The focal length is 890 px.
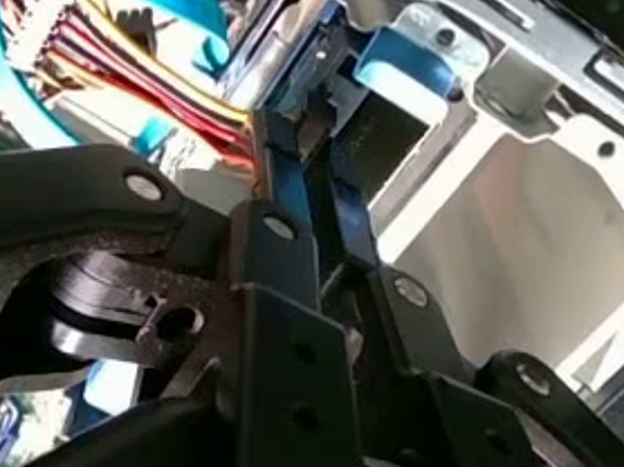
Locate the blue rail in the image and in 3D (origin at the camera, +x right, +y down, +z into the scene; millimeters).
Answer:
[405,66], at (15, -27, 147)

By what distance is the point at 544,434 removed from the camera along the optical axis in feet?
0.382

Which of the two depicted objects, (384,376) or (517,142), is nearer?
(384,376)

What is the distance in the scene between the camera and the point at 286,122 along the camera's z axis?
0.161 meters

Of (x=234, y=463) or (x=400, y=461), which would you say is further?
(x=400, y=461)

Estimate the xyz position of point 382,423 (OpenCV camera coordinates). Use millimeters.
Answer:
(8, 23, 106)

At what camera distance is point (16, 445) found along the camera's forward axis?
0.375 m

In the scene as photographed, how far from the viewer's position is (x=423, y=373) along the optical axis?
10.8 cm

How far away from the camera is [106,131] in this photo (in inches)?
12.45

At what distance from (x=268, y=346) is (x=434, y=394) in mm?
22

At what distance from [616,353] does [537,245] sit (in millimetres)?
79

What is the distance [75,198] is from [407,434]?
0.152ft

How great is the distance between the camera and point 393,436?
103 mm

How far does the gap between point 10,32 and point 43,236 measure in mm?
77

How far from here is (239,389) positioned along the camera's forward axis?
0.278ft

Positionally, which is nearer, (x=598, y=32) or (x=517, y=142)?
(x=598, y=32)

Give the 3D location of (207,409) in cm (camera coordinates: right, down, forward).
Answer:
(-1.1, 1.8, 9.0)

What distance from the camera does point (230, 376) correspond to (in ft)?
0.290
